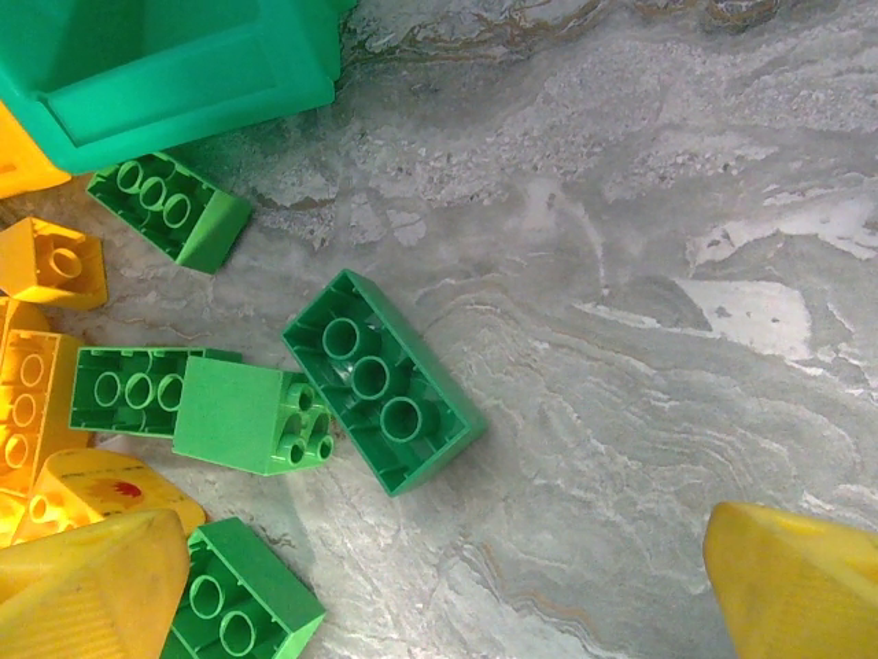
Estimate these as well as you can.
**Direction check: does moving the green container near [117, 81] to the green lego near [254, 419] mean going left or right in the image?**
right

**Which vertical direction in the frame gets the green container near [117, 81] over to the green lego near [254, 419]?**
down

**would the gripper's fingertips end up short of the green container near [117, 81] after going 9.1 centimetres forward? Reply YES or NO.**
YES

